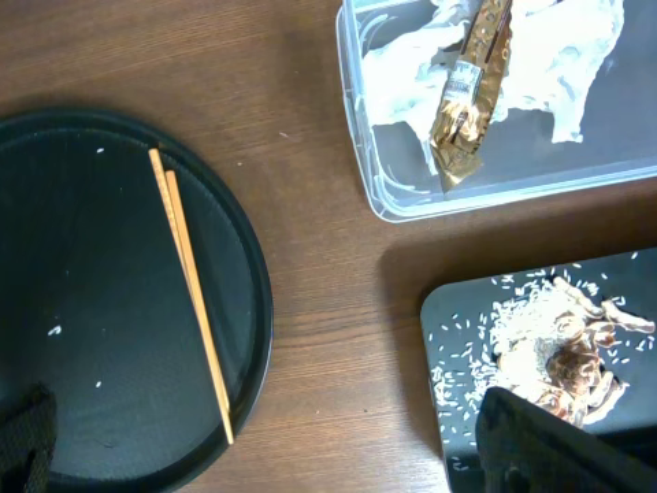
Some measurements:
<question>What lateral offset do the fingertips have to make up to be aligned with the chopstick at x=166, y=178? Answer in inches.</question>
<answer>left by 3.4 inches</answer>
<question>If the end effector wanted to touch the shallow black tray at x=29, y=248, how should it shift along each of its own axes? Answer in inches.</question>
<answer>left by 8.6 inches; down by 4.0 inches; forward by 11.7 inches</answer>
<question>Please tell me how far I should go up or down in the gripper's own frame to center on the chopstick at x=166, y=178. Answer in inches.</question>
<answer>down by 1.5 inches</answer>
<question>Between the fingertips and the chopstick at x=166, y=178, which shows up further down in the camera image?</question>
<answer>the fingertips</answer>
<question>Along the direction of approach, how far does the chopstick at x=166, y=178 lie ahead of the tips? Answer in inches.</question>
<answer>12.0 inches</answer>
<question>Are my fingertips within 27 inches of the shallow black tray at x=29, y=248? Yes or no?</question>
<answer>yes</answer>
